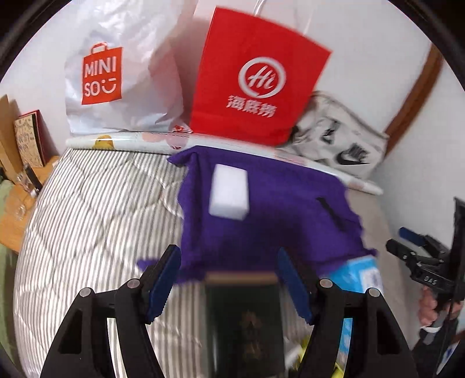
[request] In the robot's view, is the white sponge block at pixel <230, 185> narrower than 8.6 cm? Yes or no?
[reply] yes
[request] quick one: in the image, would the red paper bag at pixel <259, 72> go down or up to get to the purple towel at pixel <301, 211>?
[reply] down
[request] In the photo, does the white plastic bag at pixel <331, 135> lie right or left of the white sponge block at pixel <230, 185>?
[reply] right
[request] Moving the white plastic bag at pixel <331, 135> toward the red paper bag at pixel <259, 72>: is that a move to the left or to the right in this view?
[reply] left
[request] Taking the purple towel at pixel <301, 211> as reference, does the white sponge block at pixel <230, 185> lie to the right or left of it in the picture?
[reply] left
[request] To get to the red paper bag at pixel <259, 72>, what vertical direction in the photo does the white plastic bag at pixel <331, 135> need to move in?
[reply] up
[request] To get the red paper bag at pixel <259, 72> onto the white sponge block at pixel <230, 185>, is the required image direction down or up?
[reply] down
